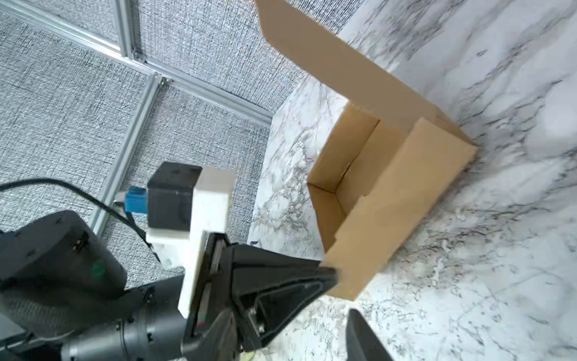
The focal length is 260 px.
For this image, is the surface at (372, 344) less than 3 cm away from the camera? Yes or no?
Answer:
no
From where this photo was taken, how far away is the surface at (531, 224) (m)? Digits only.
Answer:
0.166
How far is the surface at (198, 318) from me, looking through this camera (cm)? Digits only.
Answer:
16.5
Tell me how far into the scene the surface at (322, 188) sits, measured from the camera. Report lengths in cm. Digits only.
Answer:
37.7
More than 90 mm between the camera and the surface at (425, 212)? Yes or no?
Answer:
yes
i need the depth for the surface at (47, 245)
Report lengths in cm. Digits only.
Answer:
15.4
